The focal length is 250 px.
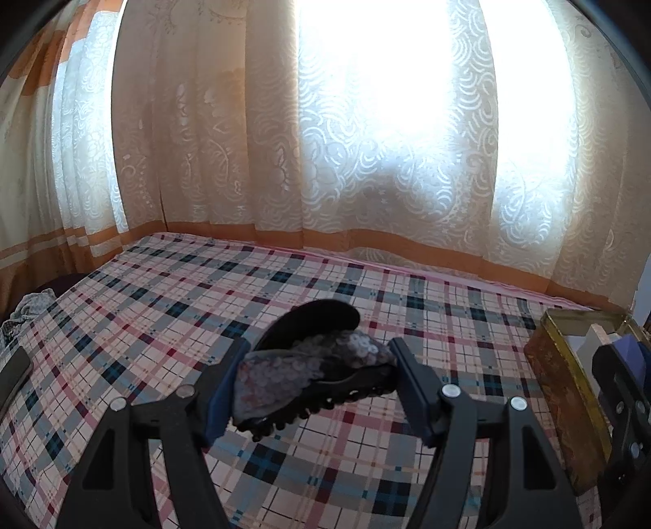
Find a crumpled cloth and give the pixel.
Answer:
[29, 309]

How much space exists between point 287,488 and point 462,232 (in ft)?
1.126

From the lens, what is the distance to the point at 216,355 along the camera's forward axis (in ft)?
0.665

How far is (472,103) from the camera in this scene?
0.195 m

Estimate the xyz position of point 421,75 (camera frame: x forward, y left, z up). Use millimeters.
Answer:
(218, -131, 258)

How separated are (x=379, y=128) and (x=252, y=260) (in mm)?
264

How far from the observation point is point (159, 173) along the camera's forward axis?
383 mm

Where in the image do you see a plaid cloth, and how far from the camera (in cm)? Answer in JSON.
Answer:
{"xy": [162, 309], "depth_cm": 25.1}

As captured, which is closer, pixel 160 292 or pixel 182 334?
pixel 182 334

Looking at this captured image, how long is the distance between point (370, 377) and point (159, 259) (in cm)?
40.2

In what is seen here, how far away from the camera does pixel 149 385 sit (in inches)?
6.39

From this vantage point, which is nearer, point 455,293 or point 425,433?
point 425,433

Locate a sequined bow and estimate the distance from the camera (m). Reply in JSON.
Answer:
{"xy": [317, 366], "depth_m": 0.090}

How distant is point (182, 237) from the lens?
0.427 metres

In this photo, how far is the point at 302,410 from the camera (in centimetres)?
8.5

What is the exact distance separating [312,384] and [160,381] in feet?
0.535

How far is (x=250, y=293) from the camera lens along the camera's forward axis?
0.939 feet

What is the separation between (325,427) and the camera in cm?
15.1

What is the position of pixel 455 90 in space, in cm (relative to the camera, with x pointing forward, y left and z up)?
(19.7, -16.4, 22.4)
